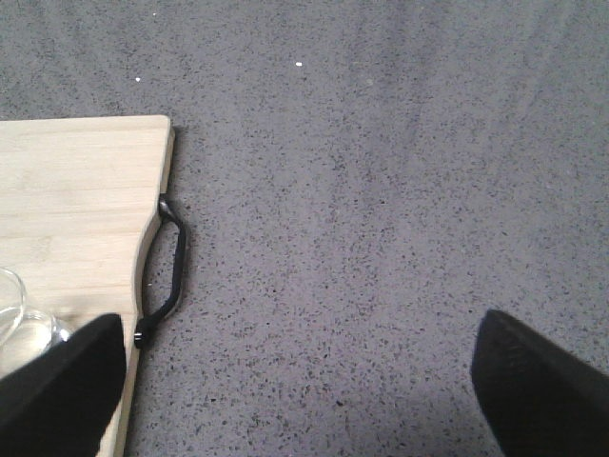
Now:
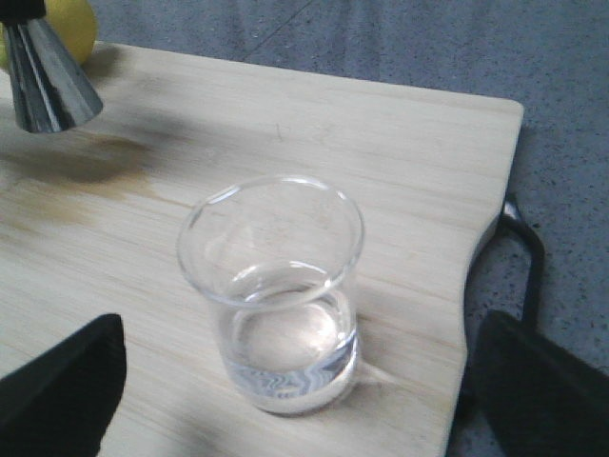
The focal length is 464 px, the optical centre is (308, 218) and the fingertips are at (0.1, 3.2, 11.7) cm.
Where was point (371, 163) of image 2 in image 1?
[65, 199]
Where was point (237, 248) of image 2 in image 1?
out of view
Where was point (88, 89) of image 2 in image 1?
out of view
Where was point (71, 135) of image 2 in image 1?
out of view
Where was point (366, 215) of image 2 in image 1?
[67, 243]
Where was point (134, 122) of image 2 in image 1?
out of view
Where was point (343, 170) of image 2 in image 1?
[45, 211]
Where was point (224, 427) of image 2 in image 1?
out of view
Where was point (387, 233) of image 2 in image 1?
[83, 252]
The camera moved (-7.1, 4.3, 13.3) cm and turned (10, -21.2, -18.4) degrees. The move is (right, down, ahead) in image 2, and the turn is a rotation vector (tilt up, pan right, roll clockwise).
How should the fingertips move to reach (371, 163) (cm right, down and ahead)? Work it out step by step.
In image 1: (65, 199)
Lens distortion: small
Corrected for the turn = (65, 199) rotated by (-10, 21.2, 18.4) degrees = (257, 236)
Parallax in x = 257 - 371 = -114 px
Pixels from centre = 257 - 308 = -51 px
Depth = (focal length * move right - pixels from centre * move ahead) / parallax = (464 * (-7.1) - (-51) * 13.3) / (-114) = (-3294.4 - (-678.3)) / (-114) = -2616.1 / (-114) = 22.9 cm
Right of the camera = (x - centre x) * depth / focal length = (371 - 308) * 22.9 / 464 = 3.1 cm
Down from the camera = (y - centre y) * depth / focal length = (163 - 218) * 22.9 / 464 = -2.7 cm
Offset = (right, down, depth) - fingertips = (3.1, -2.7, 22.9) - (0.1, 3.2, 11.7) = (3.0, -5.9, 11.2) cm
Between the fingers? no
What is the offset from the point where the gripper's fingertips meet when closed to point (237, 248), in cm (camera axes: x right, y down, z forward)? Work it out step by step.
In image 1: out of view, so can't triangulate
Depth ~ 15.9 cm
Right of the camera = (x - centre x) * depth / focal length = (237 - 308) * 15.9 / 464 = -2.4 cm
Down from the camera = (y - centre y) * depth / focal length = (248 - 218) * 15.9 / 464 = 1.0 cm
Offset = (right, down, depth) - fingertips = (-2.4, 1.0, 15.9) - (0.1, 3.2, 11.7) = (-2.5, -2.2, 4.2) cm
Between the fingers? no
